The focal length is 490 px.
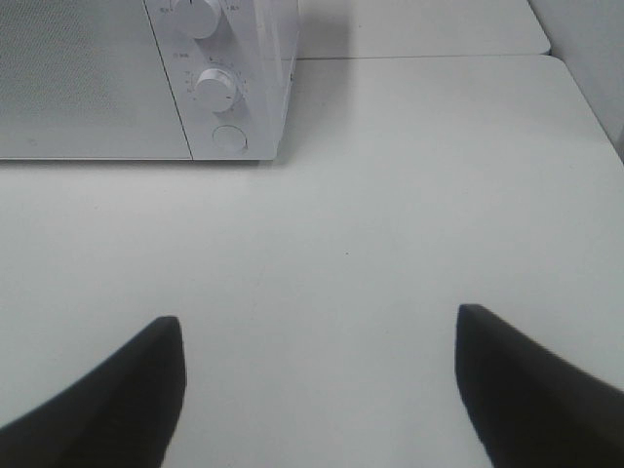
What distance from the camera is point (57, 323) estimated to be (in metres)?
0.418

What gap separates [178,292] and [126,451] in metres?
0.346

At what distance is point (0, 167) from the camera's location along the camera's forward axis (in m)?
0.560

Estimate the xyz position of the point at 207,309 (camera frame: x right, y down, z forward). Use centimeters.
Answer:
(-9.0, 7.9, 41.9)

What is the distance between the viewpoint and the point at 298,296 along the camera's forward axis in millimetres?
423

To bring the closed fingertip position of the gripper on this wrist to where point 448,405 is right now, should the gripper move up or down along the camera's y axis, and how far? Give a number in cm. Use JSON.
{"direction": "down", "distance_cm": 10.5}

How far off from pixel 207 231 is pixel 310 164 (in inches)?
5.46

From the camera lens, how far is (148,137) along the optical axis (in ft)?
1.659

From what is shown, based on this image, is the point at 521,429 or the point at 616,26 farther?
the point at 616,26

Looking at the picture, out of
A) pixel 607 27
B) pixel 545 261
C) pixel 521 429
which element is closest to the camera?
pixel 521 429

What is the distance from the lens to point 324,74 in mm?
659

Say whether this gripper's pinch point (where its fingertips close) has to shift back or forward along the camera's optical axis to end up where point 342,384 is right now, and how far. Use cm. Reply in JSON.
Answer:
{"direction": "forward", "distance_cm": 24.9}

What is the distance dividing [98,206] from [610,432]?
51.6 cm

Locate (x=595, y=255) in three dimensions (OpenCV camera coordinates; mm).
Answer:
(251, 35, 438)

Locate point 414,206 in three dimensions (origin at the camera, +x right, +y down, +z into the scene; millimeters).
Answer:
(103, -11, 490)

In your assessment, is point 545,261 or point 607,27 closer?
point 545,261

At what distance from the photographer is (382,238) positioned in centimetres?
46.4

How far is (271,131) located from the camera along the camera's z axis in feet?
1.611

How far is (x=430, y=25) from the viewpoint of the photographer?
2.416ft

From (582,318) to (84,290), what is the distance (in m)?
0.424

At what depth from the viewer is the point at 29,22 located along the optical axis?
16.55 inches

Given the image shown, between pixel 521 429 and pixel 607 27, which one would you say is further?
pixel 607 27

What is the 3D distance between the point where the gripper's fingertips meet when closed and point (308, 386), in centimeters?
26.8

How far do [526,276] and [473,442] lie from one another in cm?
15.6

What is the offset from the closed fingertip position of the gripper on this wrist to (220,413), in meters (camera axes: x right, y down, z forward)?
(-0.067, 0.113, 0.239)

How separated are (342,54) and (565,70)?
297 mm

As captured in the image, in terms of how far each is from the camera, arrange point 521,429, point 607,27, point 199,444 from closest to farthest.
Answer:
point 521,429
point 199,444
point 607,27
